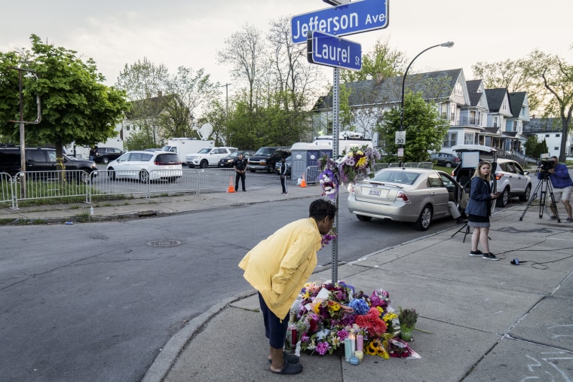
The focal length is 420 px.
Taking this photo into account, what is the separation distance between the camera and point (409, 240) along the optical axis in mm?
9258

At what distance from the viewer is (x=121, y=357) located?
387 centimetres

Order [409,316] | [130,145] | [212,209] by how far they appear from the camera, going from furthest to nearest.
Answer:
[130,145] > [212,209] > [409,316]

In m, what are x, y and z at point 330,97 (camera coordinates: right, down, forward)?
(4.60, -9.74, 43.78)

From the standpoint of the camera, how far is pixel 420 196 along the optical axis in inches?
401

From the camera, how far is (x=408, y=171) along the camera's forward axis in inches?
425

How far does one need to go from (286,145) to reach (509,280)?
34.4 meters

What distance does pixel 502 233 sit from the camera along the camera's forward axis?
379 inches

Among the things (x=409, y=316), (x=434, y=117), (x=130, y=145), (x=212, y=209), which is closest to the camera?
(x=409, y=316)

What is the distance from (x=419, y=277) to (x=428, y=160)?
26.7m

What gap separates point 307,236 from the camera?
3.19 metres

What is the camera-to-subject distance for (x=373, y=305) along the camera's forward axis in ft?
13.9

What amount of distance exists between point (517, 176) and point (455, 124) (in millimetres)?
36670

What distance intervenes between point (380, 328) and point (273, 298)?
1.20 meters

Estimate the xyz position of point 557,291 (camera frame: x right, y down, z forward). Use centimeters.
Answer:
(351, 131, 544)

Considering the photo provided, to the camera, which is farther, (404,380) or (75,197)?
(75,197)

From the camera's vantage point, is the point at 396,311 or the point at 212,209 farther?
the point at 212,209

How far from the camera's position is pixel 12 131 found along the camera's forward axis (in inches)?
588

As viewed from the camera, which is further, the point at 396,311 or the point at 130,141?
the point at 130,141

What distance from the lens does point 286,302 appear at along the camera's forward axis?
3260 mm

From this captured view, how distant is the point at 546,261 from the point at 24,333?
24.7ft

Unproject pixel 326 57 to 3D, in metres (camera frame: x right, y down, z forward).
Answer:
(0.36, -1.21, 3.80)

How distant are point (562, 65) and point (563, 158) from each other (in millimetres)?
12760
